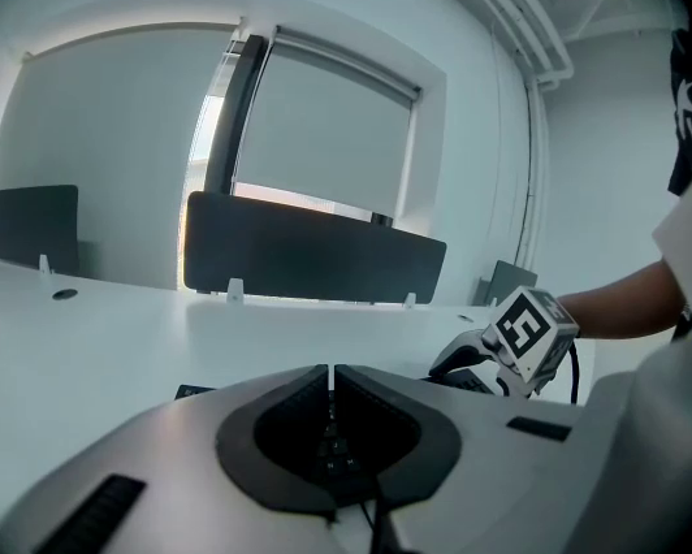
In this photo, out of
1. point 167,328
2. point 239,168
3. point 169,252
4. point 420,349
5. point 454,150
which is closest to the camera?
point 167,328

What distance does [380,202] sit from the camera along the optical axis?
83.6 centimetres

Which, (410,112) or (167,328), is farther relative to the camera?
(410,112)

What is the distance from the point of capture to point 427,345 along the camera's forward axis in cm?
43.0

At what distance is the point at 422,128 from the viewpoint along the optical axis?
0.737m

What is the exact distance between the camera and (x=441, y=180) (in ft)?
2.260

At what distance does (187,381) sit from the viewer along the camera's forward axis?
7.31 inches

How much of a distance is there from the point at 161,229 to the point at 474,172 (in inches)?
50.06

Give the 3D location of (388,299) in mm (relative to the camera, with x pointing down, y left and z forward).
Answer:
(74, -137, 630)

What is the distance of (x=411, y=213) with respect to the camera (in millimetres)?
813

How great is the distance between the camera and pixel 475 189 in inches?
31.51

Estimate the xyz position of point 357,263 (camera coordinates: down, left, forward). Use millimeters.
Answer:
(-38, -31, 545)

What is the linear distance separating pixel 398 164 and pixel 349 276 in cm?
62.8

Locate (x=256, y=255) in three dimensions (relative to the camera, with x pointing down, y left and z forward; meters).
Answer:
(-0.051, 0.211, 0.434)

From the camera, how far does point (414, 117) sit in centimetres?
77.1

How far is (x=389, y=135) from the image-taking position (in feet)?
2.490

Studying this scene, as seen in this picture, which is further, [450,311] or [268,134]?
[450,311]

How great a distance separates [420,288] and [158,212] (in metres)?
0.915

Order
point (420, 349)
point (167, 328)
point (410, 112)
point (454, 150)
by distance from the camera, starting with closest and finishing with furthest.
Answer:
point (167, 328) < point (420, 349) < point (454, 150) < point (410, 112)

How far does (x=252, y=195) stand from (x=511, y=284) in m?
1.389

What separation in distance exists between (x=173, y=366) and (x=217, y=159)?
2.210ft

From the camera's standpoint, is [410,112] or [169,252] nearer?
[169,252]

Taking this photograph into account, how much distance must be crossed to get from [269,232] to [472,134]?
3.289ft
